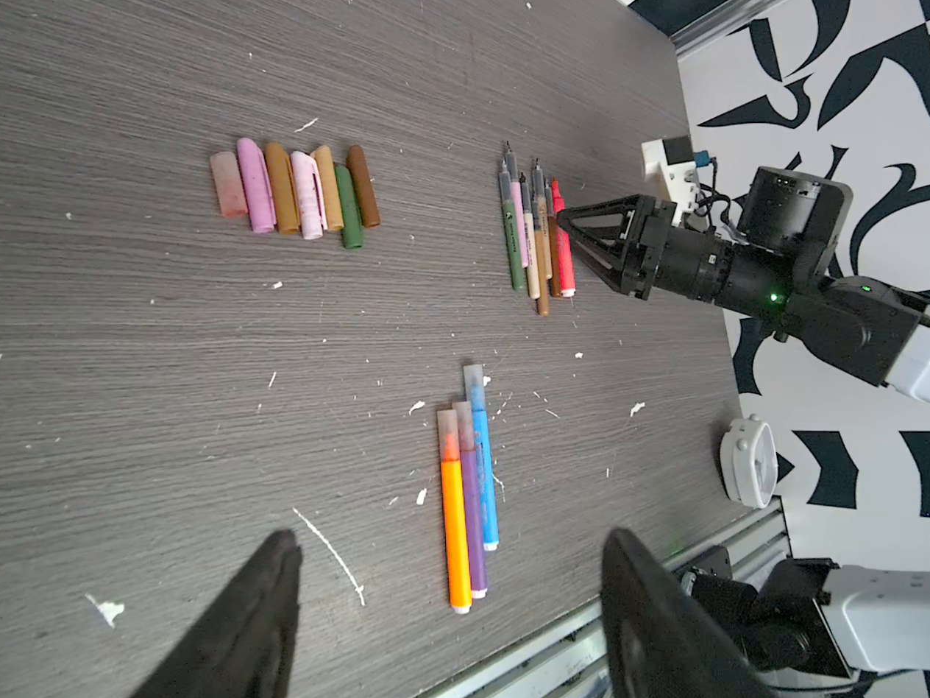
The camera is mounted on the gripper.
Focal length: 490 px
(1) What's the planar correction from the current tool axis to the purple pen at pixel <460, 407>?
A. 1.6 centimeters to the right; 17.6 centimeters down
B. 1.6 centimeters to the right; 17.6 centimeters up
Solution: A. 1.6 centimeters to the right; 17.6 centimeters down
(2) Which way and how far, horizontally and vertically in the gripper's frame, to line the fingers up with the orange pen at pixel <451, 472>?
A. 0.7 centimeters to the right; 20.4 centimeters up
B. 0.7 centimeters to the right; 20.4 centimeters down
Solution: B. 0.7 centimeters to the right; 20.4 centimeters down
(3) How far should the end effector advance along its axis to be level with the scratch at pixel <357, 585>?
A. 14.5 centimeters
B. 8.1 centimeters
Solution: A. 14.5 centimeters
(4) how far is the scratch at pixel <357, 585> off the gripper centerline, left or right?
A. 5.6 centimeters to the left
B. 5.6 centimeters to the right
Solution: A. 5.6 centimeters to the left
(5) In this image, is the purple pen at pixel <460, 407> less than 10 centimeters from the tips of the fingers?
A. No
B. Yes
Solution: A. No
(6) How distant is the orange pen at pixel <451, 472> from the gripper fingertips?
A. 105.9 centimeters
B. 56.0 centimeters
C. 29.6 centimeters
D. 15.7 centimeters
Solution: C. 29.6 centimeters
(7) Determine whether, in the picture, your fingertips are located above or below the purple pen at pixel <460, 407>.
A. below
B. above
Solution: A. below
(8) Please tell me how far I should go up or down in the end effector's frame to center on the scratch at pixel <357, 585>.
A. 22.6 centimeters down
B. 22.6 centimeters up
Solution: A. 22.6 centimeters down
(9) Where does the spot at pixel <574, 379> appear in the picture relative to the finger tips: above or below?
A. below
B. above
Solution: B. above
